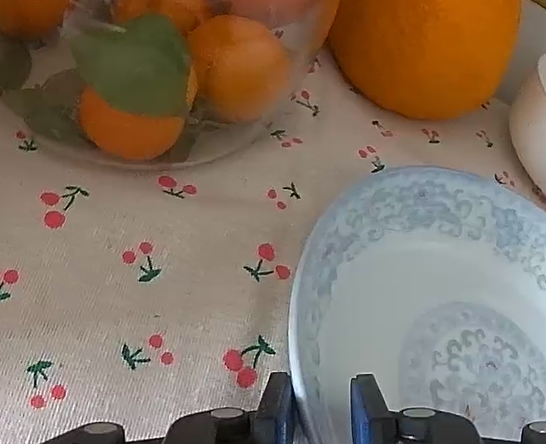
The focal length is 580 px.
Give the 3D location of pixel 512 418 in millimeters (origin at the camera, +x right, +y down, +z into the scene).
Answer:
(85, 70, 188)

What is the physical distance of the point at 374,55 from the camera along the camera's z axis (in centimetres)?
25.9

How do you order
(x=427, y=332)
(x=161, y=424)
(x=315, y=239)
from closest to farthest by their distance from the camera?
(x=161, y=424) < (x=315, y=239) < (x=427, y=332)

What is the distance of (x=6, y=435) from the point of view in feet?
0.43

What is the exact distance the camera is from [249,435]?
10.3 centimetres

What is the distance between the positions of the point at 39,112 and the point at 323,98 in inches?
5.06

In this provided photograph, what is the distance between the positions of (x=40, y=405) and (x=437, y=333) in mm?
136

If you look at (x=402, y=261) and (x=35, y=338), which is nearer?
(x=35, y=338)

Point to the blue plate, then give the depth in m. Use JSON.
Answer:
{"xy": [483, 300], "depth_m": 0.217}

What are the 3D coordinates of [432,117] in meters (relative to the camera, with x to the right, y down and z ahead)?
(0.078, -0.052, 0.278)

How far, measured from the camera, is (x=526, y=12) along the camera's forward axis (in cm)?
32.6

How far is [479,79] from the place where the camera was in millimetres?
259

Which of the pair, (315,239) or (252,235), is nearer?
(315,239)

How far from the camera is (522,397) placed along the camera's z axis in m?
0.20

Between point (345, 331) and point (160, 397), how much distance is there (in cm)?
6.5

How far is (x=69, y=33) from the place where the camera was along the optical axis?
0.557ft

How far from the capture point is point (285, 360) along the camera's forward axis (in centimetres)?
17.7
